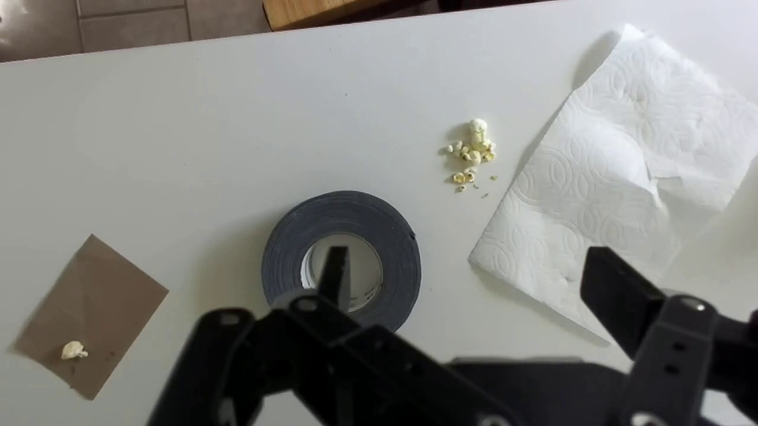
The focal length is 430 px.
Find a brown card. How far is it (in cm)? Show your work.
Position in the image: (98, 302)
Edge pixels: (49, 290), (130, 346)
Apparent size = √((130 - 49)² + (346 - 290)²) = 98 px
Actual size ≈ 10.9 cm
Depth = focal length × actual size / apparent size = 430 × 10.9 / 98 = 47.8 cm
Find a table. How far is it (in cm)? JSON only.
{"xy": [178, 130], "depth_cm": 45.6}
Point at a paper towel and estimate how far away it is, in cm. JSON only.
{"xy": [593, 171], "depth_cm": 42.3}
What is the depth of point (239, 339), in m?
0.100
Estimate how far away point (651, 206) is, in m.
0.423
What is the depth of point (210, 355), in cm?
9.5
